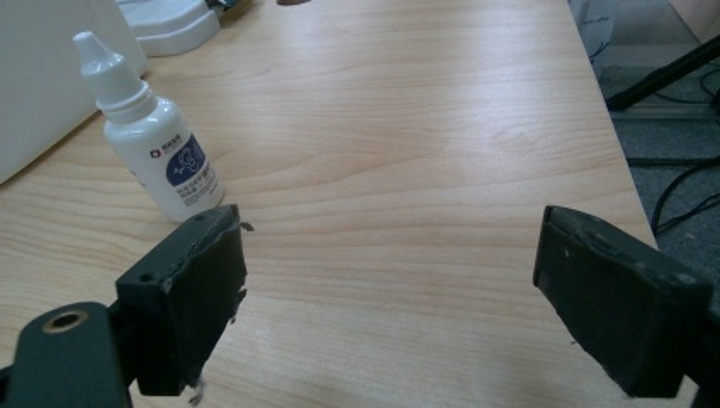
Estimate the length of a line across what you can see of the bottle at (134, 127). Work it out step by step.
Actual size ≈ 2.9 cm
Endpoints: (108, 143), (174, 104)
Size in pixels = sqrt((174 - 108)^2 + (143 - 104)^2) = 77 px
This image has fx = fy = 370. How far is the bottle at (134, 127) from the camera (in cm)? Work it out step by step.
Distance from the camera = focal length * actual size / size in pixels = 370 * 2.9 / 77 = 13.9 cm
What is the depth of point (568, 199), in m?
0.149
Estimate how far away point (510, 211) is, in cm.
15.0
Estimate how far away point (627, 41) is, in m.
1.336
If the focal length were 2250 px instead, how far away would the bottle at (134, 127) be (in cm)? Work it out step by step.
Distance from the camera = focal length * actual size / size in pixels = 2250 * 2.9 / 77 = 84.7 cm
